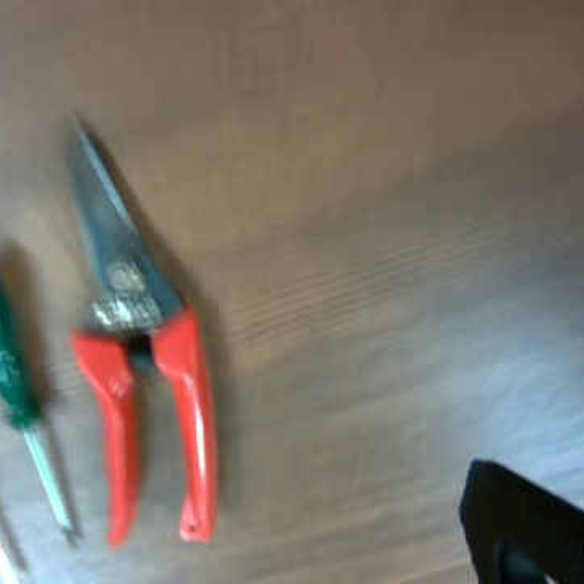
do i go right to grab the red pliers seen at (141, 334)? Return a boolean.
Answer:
false
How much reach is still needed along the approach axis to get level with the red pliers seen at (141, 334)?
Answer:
108 mm ahead.
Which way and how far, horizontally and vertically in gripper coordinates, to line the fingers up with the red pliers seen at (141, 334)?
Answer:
Move 29 mm left and 30 mm down.
